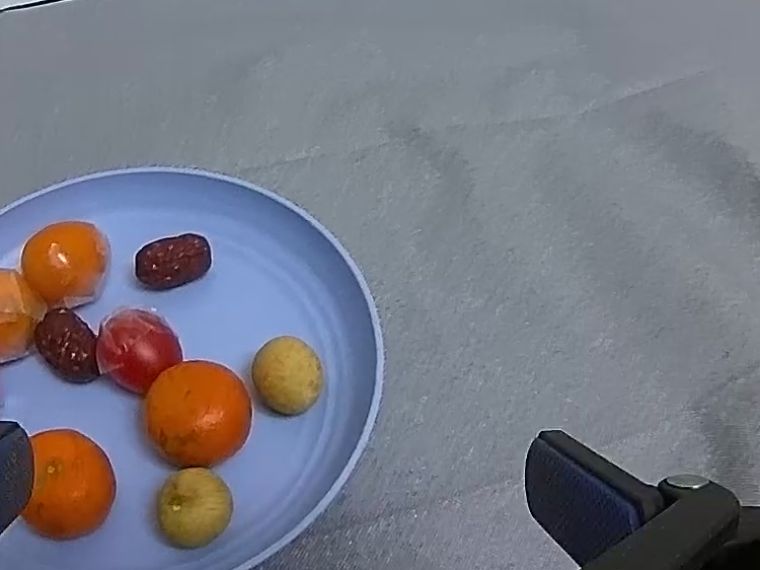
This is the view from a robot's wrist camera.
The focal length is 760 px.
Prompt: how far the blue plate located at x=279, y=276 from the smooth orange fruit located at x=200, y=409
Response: Close to 84 mm.

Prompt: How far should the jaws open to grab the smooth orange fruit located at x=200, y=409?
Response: Close to 38 mm.

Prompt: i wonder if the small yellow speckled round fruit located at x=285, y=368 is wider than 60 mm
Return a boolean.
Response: false

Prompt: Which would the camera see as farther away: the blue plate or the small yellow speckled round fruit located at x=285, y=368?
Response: The blue plate is further away.

